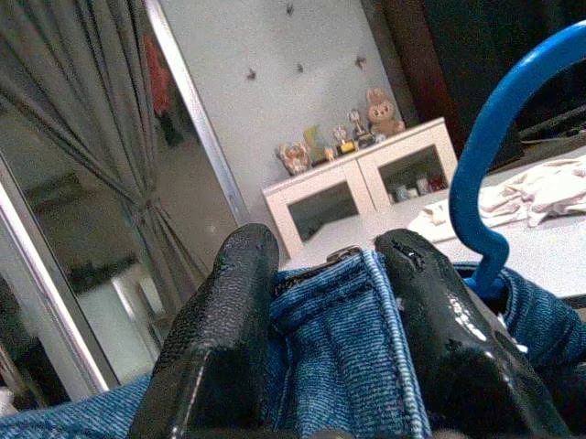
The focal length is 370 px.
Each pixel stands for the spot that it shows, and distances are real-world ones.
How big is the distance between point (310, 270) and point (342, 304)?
0.013 metres

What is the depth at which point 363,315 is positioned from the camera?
75 mm

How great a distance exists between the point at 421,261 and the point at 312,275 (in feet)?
0.083

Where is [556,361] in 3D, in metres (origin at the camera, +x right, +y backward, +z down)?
(0.089, -0.127, 0.049)

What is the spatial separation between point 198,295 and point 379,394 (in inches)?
1.45

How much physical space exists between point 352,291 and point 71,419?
6.2cm

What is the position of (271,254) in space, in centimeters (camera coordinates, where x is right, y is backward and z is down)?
(-0.6, -8.8, 0.8)

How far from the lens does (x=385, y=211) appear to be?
1.029 metres

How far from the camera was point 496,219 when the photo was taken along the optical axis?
670 mm

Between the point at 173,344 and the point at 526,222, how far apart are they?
0.680 m

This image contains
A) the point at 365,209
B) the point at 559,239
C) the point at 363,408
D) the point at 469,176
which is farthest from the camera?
the point at 365,209

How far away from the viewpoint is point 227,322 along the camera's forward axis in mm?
60

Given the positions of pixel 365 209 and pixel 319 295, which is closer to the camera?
pixel 319 295

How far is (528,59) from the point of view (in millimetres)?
87

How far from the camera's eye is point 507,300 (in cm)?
12.1

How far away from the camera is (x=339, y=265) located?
8.4 centimetres

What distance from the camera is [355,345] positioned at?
0.238ft

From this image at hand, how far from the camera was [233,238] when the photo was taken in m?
0.089

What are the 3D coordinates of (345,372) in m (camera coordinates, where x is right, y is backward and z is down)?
(0.010, -0.072, 0.030)

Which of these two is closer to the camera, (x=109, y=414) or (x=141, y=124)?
(x=109, y=414)

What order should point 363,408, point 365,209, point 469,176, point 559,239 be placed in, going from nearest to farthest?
point 363,408, point 469,176, point 559,239, point 365,209

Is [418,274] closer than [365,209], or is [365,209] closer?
[418,274]

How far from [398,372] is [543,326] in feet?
0.287
